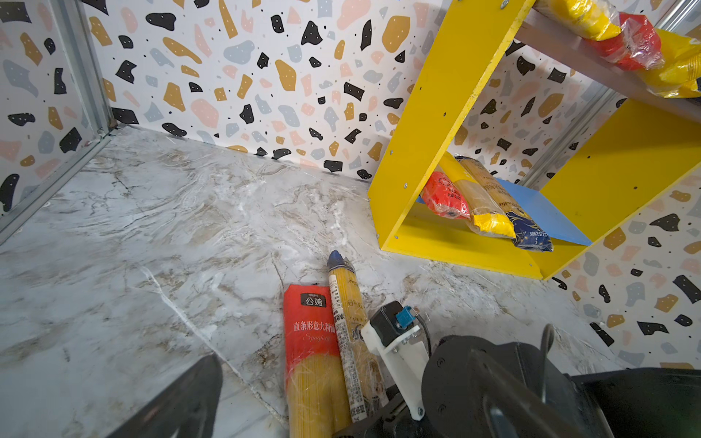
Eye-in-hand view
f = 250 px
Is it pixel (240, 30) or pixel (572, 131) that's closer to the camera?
Pixel (240, 30)
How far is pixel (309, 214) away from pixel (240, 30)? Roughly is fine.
37 cm
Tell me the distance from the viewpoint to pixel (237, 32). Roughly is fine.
49 cm
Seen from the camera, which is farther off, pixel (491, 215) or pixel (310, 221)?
Pixel (310, 221)
